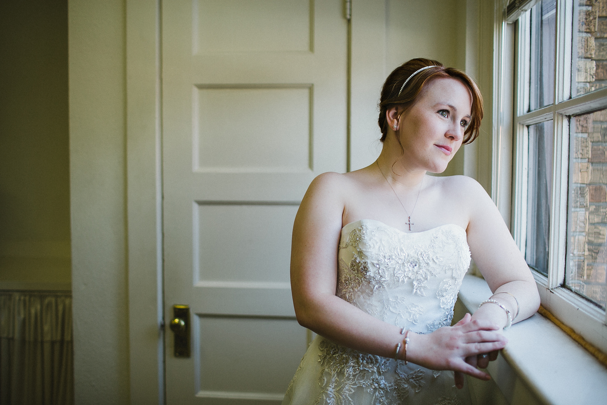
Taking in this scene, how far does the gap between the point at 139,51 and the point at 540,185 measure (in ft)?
5.49

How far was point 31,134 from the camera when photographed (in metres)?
2.25

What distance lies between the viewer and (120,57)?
5.44ft

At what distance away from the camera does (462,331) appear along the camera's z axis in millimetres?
827

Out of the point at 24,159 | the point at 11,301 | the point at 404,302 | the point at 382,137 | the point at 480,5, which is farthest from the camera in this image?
the point at 24,159

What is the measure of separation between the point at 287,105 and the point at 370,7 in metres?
0.54

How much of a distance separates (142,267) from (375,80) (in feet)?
4.37

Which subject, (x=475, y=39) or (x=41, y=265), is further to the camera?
(x=41, y=265)

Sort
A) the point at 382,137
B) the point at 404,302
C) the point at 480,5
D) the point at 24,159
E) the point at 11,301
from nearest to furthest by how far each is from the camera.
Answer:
the point at 404,302 < the point at 382,137 < the point at 480,5 < the point at 11,301 < the point at 24,159

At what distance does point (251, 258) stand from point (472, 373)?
1072 mm

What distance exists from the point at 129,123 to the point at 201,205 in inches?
19.0

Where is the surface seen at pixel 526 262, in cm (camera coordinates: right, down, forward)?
(77, 21, 127)

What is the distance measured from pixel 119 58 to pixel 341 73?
100 cm

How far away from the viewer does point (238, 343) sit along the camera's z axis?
1691 mm

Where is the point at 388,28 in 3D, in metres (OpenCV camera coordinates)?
(0.37, -0.75, 1.59)

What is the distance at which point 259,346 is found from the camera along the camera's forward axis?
1.68 metres

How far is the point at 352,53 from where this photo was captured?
1584 millimetres

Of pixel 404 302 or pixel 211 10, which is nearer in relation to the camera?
pixel 404 302

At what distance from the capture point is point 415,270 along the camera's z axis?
97cm

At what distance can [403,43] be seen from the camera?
1582 millimetres

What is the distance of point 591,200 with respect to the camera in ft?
2.87

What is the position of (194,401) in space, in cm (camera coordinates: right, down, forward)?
(-51, 92, 170)
